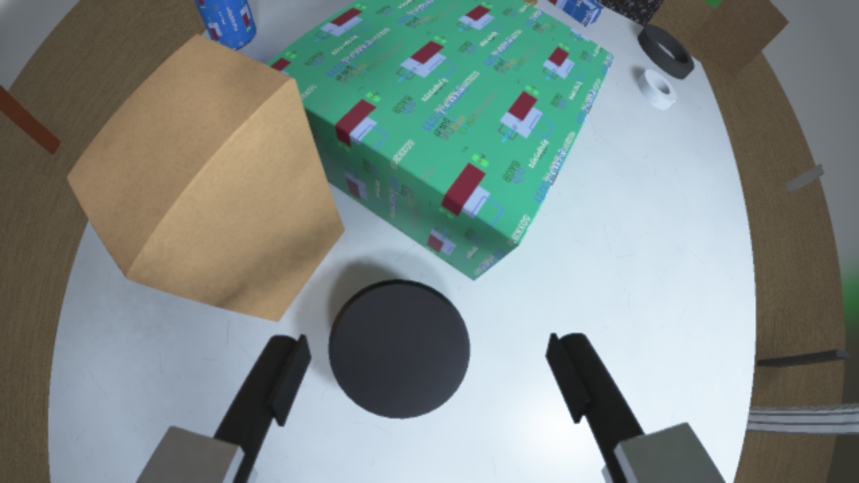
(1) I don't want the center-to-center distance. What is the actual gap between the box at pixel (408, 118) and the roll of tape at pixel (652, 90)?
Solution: About 6 inches.
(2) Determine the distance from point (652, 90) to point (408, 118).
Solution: About 14 inches.
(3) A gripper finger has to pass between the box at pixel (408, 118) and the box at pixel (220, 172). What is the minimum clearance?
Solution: About 1 inch.
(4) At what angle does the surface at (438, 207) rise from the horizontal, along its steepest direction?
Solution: About 90 degrees.
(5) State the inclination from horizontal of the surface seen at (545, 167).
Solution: About 0 degrees.
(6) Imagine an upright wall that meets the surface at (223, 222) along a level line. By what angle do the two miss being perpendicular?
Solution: About 90 degrees.
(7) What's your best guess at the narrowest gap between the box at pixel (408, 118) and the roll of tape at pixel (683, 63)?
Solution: About 10 inches.
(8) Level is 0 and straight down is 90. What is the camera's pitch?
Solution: About 71 degrees.
